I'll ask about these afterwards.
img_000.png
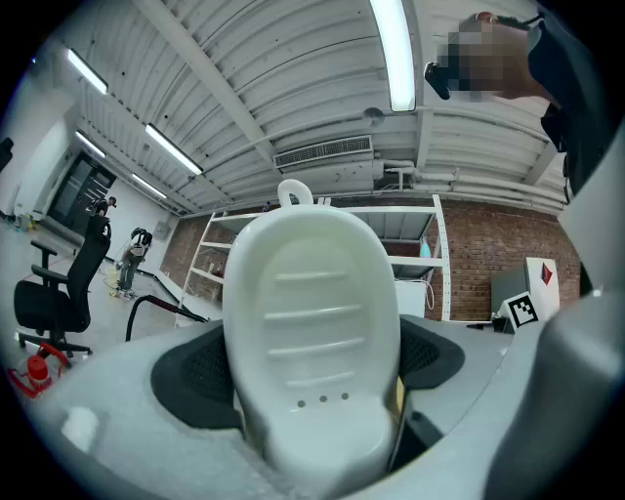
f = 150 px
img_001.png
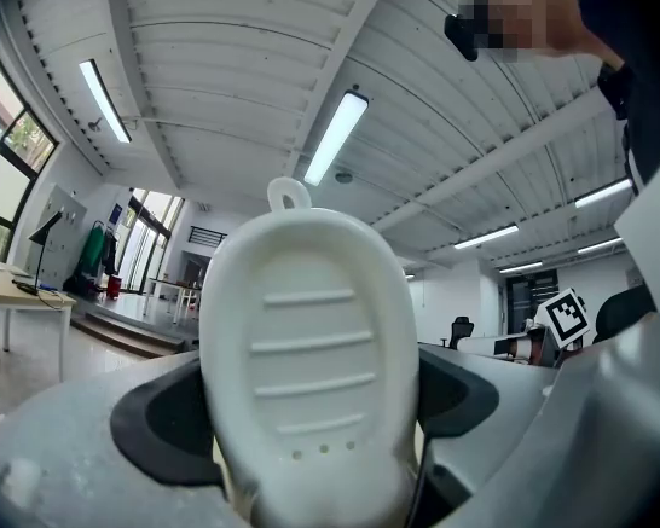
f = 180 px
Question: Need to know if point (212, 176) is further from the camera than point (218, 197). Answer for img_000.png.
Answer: no

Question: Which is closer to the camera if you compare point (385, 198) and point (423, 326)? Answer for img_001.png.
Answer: Looks like point (385, 198).

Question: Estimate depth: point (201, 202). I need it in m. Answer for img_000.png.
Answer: Roughly 3.53 m from the viewpoint.

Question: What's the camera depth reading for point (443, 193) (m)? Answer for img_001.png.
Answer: Approximately 2.10 m.

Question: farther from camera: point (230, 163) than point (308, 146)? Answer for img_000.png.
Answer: yes

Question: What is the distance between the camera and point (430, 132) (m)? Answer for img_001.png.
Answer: That's 1.48 m.

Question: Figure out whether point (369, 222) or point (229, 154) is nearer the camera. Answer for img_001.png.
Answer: Point (229, 154) is in front.

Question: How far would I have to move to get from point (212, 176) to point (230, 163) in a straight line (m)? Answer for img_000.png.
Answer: 0.74 m

